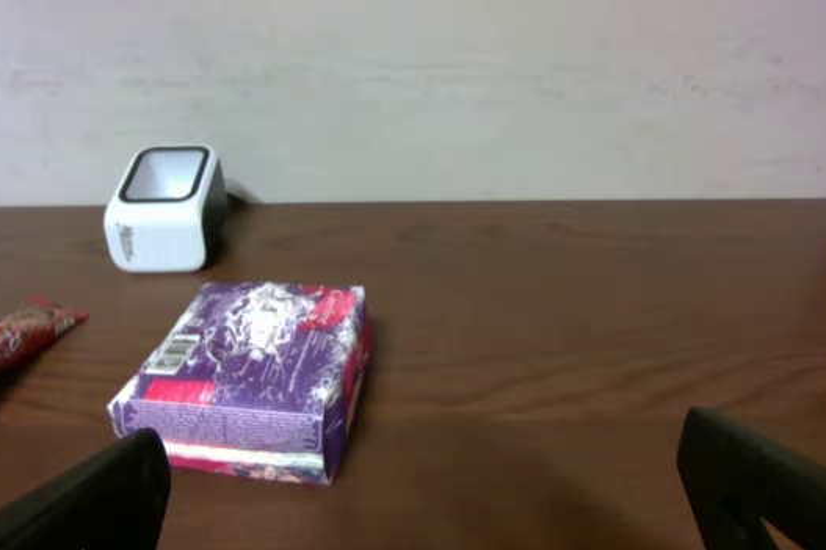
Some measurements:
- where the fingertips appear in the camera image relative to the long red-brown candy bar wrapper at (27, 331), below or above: Below.
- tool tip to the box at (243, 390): 187 millimeters.
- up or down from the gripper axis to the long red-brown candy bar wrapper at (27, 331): Down.
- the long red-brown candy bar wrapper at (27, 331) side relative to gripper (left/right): Left.
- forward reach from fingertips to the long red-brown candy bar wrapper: 237 millimeters.
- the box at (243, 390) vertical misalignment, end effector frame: Down by 89 millimeters.
